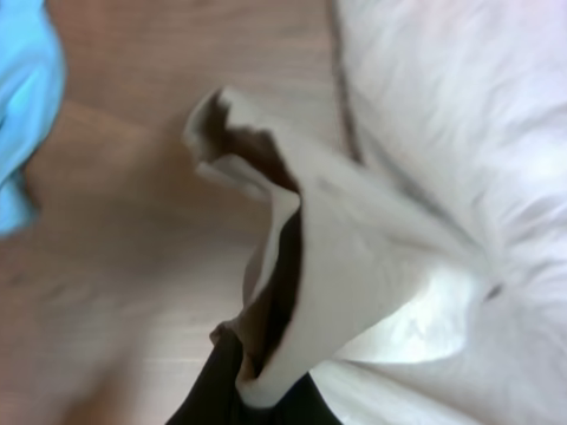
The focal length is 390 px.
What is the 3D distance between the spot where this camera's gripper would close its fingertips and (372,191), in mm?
284

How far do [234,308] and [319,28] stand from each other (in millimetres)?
273

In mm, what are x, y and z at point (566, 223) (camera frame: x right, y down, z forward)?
(302, 12, 427)

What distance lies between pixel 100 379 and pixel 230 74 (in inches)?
12.41

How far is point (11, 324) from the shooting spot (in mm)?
335

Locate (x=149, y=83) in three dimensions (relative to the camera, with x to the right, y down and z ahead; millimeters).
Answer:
(-116, -112, 325)

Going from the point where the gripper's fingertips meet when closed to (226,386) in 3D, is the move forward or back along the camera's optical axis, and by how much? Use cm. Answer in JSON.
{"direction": "back", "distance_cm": 3.0}

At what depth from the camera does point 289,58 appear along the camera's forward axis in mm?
345

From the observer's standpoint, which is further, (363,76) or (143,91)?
(363,76)

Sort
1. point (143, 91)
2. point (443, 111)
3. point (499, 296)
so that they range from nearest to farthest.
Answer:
1. point (143, 91)
2. point (443, 111)
3. point (499, 296)

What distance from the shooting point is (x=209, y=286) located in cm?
36.7

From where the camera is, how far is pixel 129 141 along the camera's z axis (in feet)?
1.081

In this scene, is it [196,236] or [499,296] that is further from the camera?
[499,296]

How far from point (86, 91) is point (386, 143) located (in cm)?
27.6

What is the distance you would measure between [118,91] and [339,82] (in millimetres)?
197

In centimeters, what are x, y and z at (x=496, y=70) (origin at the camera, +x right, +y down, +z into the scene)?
(21.0, -14.0, 39.0)

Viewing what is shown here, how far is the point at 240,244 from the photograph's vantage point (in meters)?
0.365

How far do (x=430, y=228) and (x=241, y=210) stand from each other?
0.614 feet

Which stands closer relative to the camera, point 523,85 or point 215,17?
point 215,17

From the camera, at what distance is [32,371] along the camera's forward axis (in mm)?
347

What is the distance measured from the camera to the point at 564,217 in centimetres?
42.6

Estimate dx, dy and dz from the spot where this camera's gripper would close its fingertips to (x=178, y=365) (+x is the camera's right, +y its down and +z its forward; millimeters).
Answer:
(-97, 118, 280)

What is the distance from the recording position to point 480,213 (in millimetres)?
409

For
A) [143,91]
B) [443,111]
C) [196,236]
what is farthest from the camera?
[443,111]

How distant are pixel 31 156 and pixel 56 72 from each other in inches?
2.93

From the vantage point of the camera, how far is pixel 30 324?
0.339 metres

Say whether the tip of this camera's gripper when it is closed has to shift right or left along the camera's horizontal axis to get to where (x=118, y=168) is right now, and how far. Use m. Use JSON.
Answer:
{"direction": "left", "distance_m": 0.139}
